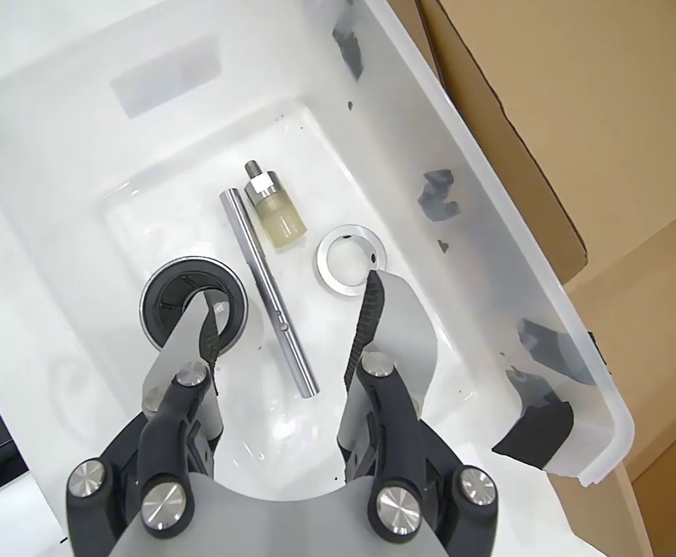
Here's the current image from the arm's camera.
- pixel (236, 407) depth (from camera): 0.207 m.
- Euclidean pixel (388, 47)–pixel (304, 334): 0.179 m.
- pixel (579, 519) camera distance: 0.247 m.
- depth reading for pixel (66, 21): 0.205 m.
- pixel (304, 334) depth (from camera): 0.224 m.
